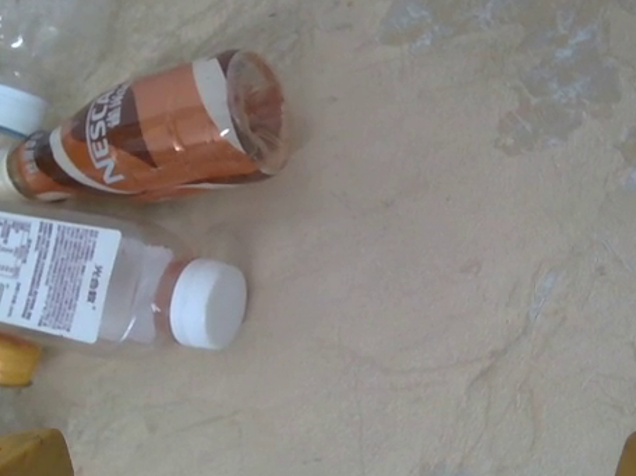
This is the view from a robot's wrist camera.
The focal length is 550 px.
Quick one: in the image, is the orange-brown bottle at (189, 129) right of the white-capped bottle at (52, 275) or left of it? right
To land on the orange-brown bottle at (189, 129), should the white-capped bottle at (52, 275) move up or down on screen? up
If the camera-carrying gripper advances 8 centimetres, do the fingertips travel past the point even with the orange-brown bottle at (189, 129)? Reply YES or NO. NO
